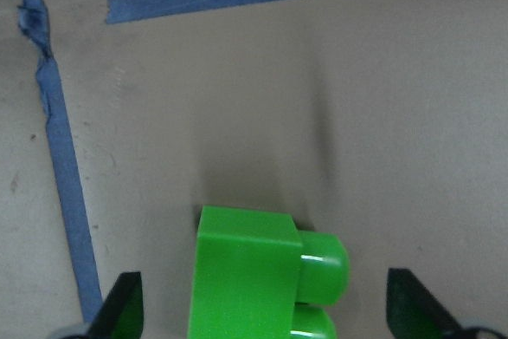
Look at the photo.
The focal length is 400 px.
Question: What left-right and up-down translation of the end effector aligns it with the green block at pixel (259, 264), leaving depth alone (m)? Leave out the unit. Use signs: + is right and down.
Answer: (-0.002, -0.014)

